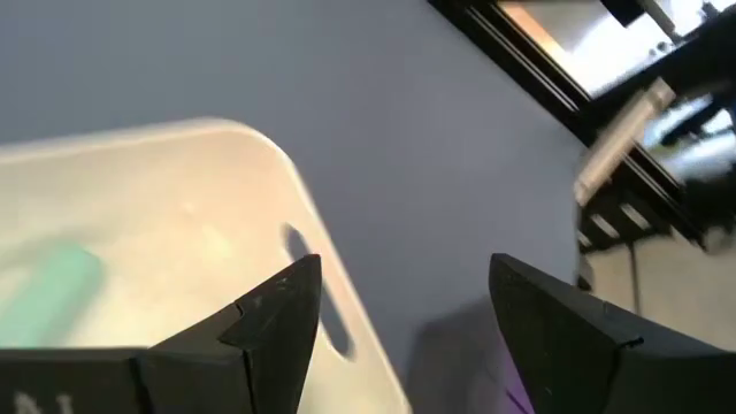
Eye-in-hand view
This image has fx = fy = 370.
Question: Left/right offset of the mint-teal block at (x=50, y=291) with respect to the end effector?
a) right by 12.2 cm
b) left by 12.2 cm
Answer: b

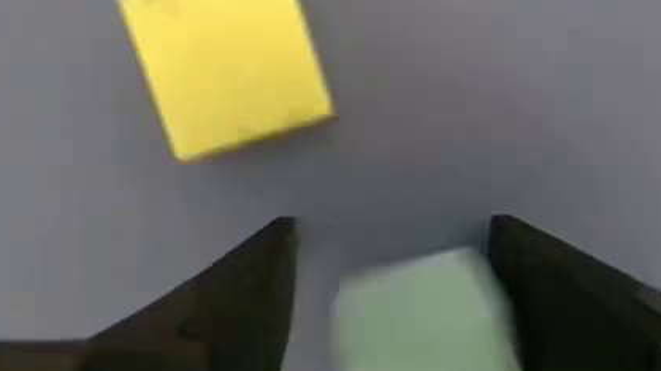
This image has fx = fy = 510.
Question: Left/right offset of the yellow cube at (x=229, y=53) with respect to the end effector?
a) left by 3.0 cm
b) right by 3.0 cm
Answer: a

